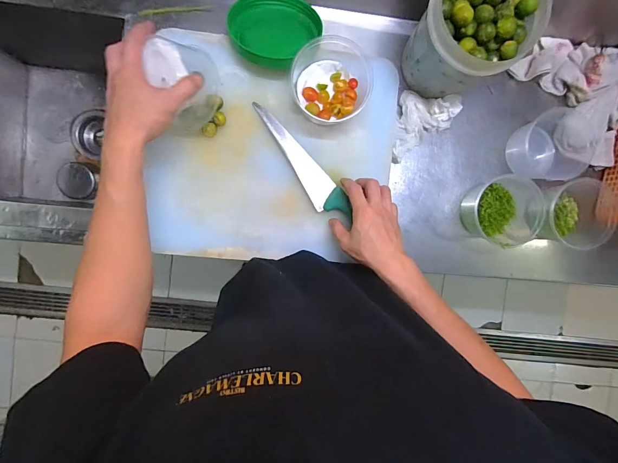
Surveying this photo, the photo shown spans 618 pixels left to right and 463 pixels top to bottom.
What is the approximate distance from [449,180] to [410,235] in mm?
117

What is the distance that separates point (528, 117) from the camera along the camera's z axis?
0.564 metres

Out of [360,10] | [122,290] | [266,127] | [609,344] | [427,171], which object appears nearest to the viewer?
[122,290]

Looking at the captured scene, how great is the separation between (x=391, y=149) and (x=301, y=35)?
222 mm

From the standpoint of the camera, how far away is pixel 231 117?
495 millimetres

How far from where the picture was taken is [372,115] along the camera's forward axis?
1.675 ft

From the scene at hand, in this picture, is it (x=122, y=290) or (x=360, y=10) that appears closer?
(x=122, y=290)

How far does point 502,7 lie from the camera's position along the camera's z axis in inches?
16.16

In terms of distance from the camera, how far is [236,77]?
1.620 feet

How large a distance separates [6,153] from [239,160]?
57.3 cm

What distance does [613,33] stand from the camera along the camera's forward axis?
534 mm

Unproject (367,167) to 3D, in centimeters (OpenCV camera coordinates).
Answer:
(9.3, -10.2, 51.4)

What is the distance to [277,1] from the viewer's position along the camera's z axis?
0.487 meters

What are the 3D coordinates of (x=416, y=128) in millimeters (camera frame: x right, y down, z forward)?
(178, -172, 538)

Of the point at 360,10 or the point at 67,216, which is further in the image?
the point at 360,10

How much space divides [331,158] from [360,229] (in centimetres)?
13.7

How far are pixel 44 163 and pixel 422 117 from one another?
81.4cm

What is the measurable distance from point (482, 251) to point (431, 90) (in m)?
0.292

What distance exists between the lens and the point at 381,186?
1.566 feet

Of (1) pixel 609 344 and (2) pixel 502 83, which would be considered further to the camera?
(1) pixel 609 344

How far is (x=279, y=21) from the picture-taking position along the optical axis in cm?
49.0

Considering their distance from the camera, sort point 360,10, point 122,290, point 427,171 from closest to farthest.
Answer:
point 122,290 < point 427,171 < point 360,10

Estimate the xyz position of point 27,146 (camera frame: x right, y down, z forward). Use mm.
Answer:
(-631, -192, 727)
